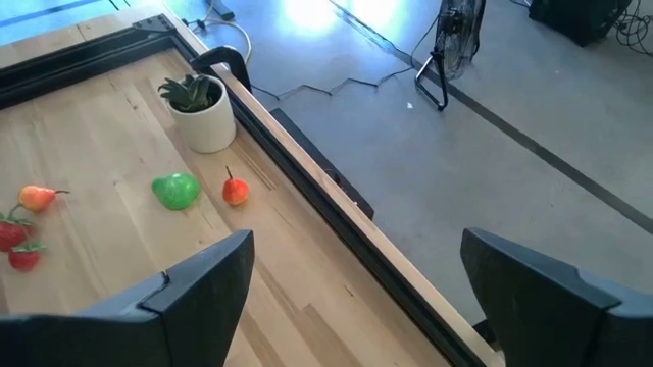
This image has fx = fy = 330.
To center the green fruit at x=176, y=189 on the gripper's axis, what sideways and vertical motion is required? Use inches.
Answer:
Left 7.9 inches, then down 3.6 inches
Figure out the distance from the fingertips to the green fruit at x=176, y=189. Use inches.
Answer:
13.9 inches
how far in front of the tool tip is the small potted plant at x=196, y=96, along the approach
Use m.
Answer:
0.330 meters
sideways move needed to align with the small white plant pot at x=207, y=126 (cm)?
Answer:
Left 17.1 centimeters
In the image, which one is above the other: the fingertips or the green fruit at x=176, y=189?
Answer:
The green fruit at x=176, y=189
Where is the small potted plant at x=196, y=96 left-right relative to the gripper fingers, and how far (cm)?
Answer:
Left 18.3 centimeters
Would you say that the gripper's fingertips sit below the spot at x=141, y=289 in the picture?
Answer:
No
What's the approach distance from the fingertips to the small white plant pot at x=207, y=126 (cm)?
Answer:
32.4 centimeters
